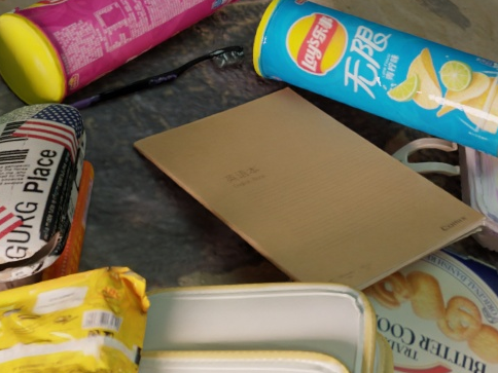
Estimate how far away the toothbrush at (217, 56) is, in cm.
72.1
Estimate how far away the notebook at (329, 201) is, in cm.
66.7
